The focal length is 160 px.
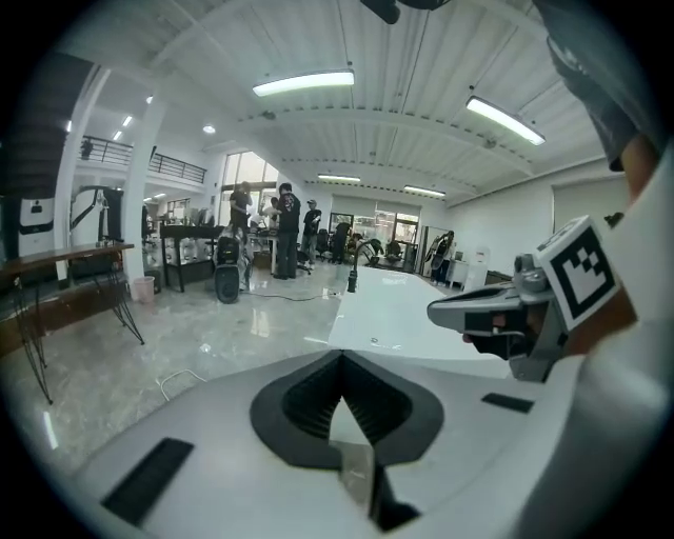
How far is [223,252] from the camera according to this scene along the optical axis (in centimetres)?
171.9

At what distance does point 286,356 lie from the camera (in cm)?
105.8

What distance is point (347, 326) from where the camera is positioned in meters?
0.55

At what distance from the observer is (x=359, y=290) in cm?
99.2

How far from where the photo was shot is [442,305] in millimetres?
169

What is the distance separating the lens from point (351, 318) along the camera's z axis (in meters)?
0.61

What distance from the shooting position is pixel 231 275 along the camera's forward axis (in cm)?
169.6

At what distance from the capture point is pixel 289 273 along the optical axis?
3.03 m
